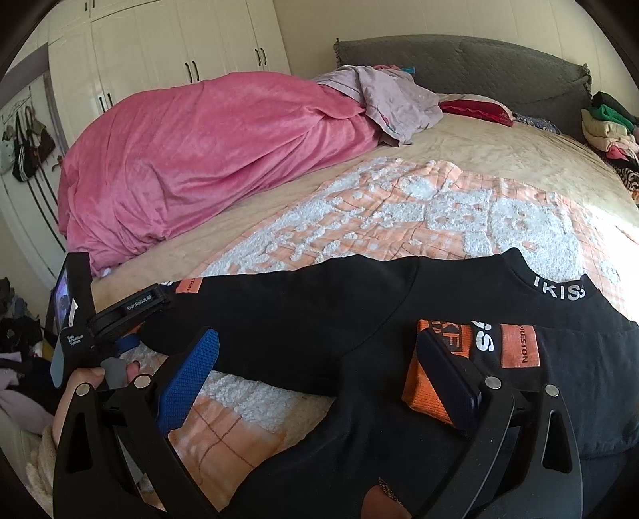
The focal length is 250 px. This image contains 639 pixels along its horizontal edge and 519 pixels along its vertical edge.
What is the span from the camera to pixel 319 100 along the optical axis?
1.735ft

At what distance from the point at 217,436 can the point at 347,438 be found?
10.7 centimetres

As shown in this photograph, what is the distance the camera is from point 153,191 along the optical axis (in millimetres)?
393

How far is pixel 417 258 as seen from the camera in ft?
0.84

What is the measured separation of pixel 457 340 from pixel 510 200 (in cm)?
34.1

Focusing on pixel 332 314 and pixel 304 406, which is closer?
pixel 304 406

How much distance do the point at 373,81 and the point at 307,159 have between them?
1.364ft

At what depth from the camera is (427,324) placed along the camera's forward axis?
0.610ft

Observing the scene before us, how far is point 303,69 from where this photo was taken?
6.673 feet

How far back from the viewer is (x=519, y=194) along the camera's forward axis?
1.137 ft

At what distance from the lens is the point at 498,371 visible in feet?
0.48

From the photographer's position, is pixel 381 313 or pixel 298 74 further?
pixel 298 74

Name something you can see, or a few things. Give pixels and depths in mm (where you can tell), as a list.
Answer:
- small black sweater (340, 319): 219 mm
- grey headboard (479, 60)
- heaped pink blanket (208, 148): 409 mm
- orange-and-white towel (399, 208): 379 mm

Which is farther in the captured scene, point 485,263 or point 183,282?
point 183,282

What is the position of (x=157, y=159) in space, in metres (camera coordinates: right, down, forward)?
(-0.307, -0.197, 0.368)

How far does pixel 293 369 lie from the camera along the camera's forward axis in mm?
191

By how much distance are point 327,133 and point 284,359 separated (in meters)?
0.54

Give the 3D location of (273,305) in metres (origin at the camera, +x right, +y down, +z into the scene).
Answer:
(-0.047, 0.046, 0.255)
